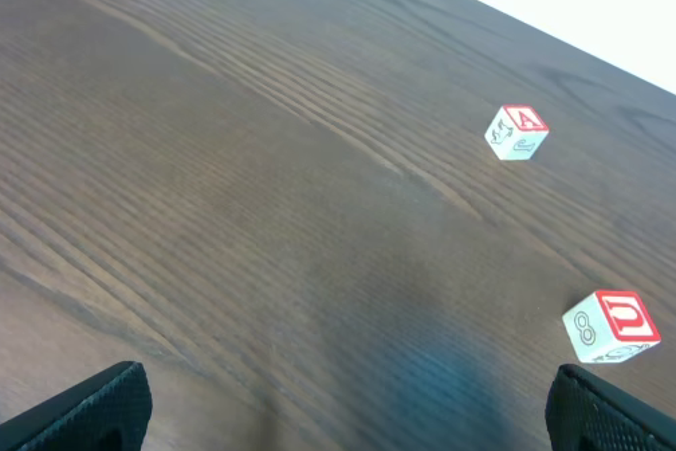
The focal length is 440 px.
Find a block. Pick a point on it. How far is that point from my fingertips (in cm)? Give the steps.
Where the fingertips would meet: at (341, 387), depth: about 9.5 cm
Block: at (608, 324), depth: about 23.1 cm
Forward = object depth - fingertip depth = 23.1 - 9.5 = 13.6 cm
Right of the fingertips: about 14.1 cm
Down from the fingertips: about 1.5 cm
Straight-line distance = sqrt(forward^2 + right^2 + down^2) = sqrt(13.6^2 + 14.1^2 + 1.5^2) = 19.6 cm
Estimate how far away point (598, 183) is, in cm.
35.4
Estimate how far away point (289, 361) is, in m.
0.207
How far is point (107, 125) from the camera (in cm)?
27.0
